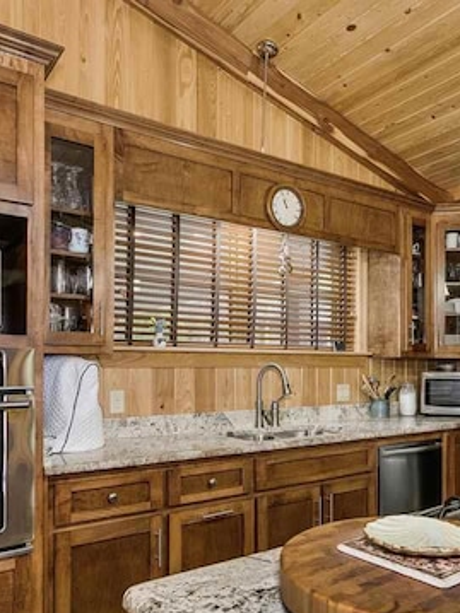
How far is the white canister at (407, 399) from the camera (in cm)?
406.6
